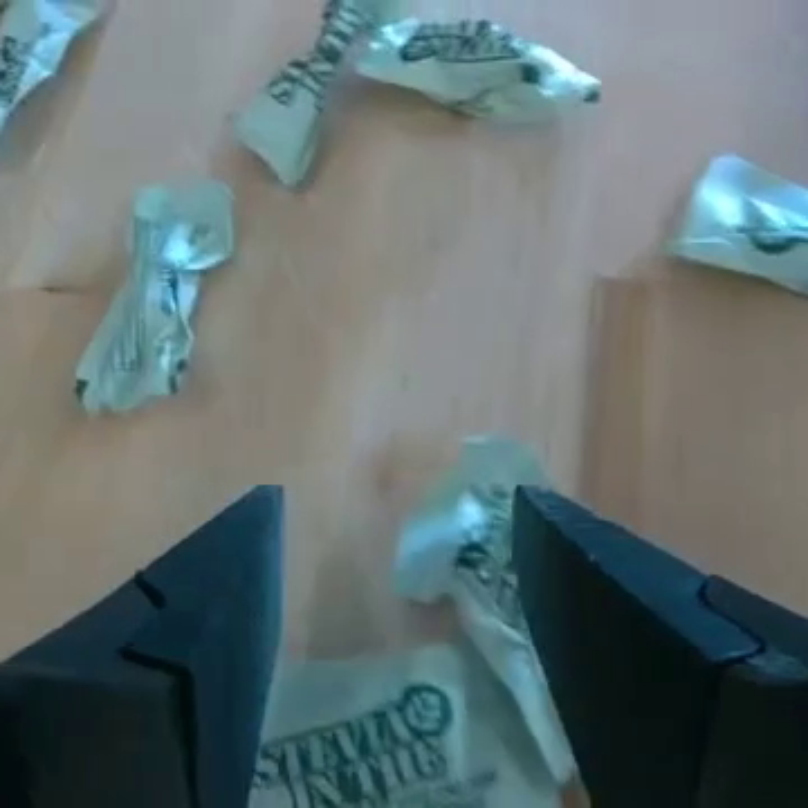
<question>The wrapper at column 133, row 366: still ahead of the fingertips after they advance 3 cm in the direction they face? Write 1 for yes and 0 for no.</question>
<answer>1</answer>
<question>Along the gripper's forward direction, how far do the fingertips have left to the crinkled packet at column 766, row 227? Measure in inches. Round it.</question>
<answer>approximately 2 in</answer>
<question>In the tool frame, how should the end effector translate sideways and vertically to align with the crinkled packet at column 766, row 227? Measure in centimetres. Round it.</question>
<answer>7 cm to the right, then 4 cm up</answer>
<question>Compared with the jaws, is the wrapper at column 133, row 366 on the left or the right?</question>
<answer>left</answer>
